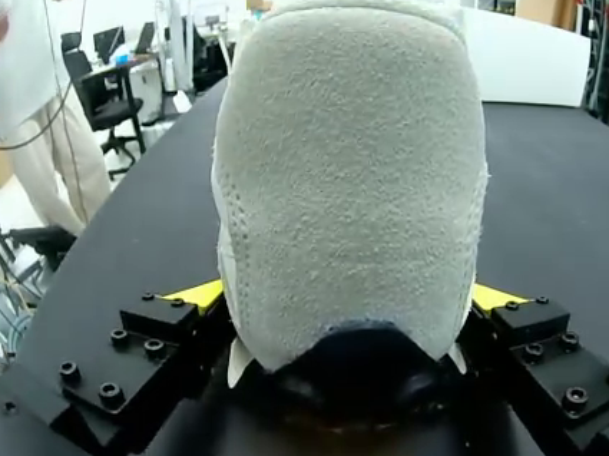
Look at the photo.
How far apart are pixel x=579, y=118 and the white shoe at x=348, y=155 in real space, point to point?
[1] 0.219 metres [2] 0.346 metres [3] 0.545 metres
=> [3]
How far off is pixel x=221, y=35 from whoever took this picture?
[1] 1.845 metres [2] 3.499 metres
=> [2]
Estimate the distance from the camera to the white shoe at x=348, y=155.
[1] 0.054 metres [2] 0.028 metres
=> [1]
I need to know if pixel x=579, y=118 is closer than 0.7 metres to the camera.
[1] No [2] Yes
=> [2]
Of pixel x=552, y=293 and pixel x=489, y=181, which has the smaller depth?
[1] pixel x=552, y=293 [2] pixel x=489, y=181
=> [1]
